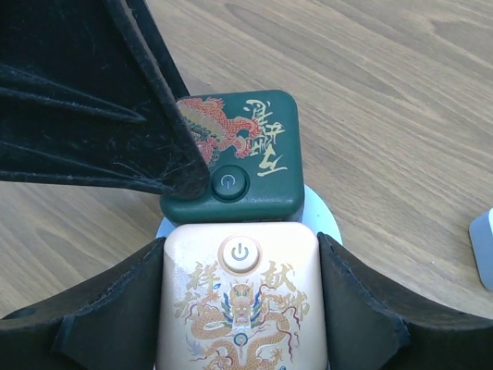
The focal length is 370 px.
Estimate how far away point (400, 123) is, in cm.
24.0
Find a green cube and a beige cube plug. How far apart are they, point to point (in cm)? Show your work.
Green cube: at (245, 131), depth ≈ 14.4 cm
Beige cube plug: at (242, 307), depth ≈ 12.0 cm
Offset in the image plane ≈ 6.2 cm
Depth offset = 14.4 − 12.0 = 2.4 cm
Total distance = √(offset in the image plane² + depth offset²) = √(6.2² + 2.4²) = 6.6 cm
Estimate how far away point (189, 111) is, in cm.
15.0
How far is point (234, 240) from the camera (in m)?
0.125
